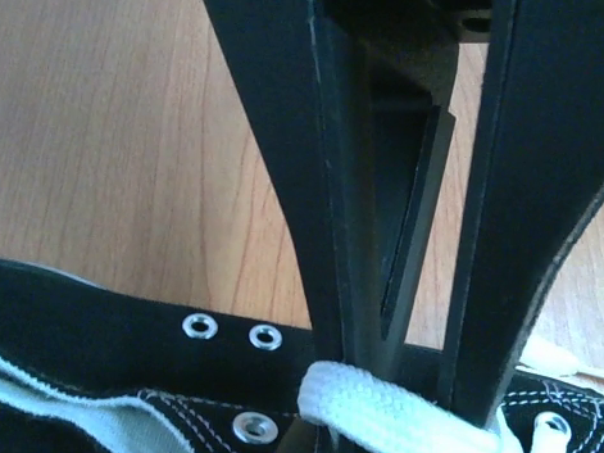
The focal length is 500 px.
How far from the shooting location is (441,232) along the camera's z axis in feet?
0.66

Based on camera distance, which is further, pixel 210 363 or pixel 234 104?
pixel 234 104

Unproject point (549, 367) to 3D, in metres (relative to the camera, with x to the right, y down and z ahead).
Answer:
(0.089, 0.050, 0.171)

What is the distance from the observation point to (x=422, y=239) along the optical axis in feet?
0.32

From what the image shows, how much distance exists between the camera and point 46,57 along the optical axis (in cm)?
21.3

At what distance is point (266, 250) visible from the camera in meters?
0.18

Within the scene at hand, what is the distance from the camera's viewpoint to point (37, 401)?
0.11 meters

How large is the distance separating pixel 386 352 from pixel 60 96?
17.6 centimetres

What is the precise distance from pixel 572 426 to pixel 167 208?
14.9cm

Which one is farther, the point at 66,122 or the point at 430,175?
the point at 66,122

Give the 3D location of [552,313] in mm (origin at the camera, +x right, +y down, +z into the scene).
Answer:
(98, 34, 189)

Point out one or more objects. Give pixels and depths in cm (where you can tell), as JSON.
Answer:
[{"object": "flat white lace", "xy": [402, 420]}, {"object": "shoe", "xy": [95, 338], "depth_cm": 12.4}]

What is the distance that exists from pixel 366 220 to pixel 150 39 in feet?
0.61

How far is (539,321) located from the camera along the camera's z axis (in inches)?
7.34

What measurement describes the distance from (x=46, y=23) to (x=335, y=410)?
8.52 inches

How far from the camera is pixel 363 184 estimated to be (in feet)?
0.23

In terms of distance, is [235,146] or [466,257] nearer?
[466,257]

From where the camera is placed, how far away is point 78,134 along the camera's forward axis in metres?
0.20
